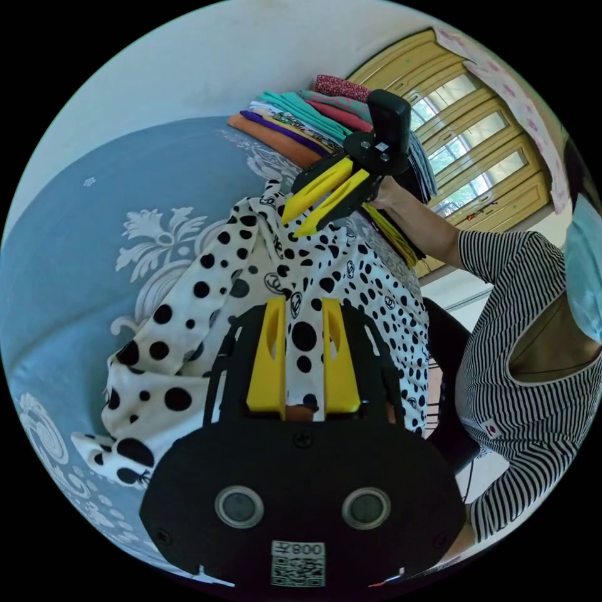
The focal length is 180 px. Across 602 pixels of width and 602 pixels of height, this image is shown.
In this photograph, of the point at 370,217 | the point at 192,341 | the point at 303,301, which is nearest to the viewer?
the point at 192,341

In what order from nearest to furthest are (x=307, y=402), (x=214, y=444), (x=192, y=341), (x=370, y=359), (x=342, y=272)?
(x=214, y=444)
(x=370, y=359)
(x=192, y=341)
(x=307, y=402)
(x=342, y=272)

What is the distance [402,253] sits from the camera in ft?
2.168

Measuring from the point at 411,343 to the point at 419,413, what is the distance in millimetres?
194

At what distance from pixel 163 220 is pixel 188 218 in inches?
1.56

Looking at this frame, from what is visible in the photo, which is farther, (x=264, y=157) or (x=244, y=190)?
(x=264, y=157)

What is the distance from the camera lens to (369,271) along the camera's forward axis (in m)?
0.443

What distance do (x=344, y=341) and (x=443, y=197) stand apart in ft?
6.430

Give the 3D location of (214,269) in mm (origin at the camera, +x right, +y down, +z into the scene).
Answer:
(-118, -48, 212)

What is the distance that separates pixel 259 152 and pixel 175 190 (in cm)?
33.2

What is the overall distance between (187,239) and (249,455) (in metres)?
0.260

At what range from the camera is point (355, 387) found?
0.224ft

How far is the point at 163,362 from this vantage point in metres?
0.141

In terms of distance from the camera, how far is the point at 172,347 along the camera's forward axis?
153mm

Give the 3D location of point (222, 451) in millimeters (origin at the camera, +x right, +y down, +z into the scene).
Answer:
(-26, 47, 41)

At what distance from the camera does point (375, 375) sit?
0.072m

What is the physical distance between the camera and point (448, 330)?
1.956 ft

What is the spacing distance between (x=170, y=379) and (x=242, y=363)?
5.01 inches

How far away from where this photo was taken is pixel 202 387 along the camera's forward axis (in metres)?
0.154

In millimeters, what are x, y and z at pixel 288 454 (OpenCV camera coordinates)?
(-5, 46, 43)

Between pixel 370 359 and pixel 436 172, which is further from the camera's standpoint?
pixel 436 172

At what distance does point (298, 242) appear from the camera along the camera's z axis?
1.043 feet
